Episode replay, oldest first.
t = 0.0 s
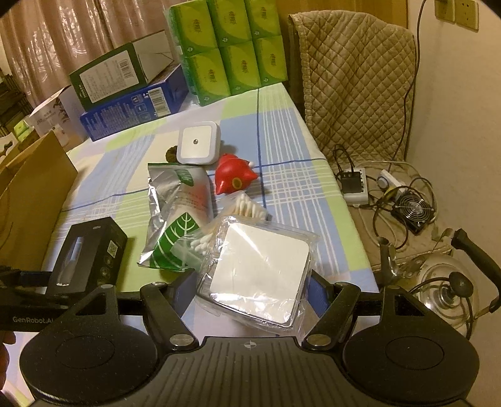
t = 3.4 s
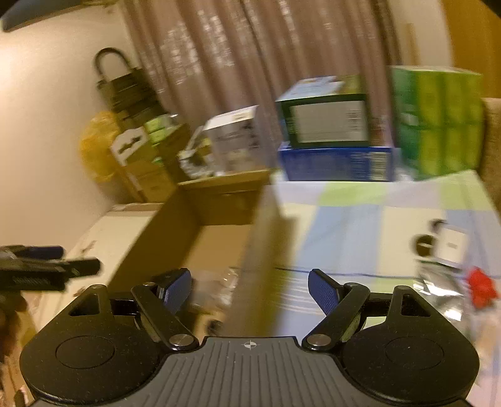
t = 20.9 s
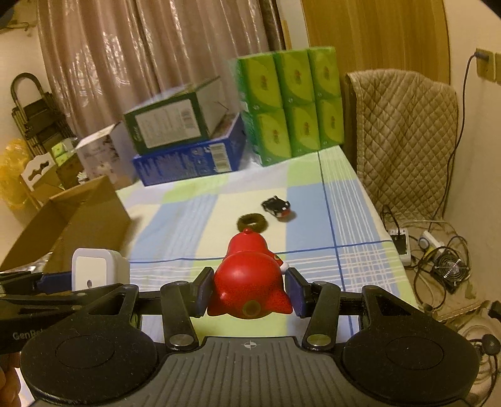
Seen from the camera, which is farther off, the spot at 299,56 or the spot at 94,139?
The spot at 94,139.
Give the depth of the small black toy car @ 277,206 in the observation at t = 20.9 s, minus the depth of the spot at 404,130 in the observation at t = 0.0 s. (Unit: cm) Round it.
-25 centimeters.
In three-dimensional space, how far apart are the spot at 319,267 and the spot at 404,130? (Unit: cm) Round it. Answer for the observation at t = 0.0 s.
73 centimeters.
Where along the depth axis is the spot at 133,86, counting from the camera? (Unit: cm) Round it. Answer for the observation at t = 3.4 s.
157 centimeters.
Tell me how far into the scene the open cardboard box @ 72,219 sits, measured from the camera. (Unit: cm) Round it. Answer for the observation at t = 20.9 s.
30 centimeters.
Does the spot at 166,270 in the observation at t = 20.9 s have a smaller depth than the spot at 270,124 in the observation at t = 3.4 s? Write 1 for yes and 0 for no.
1
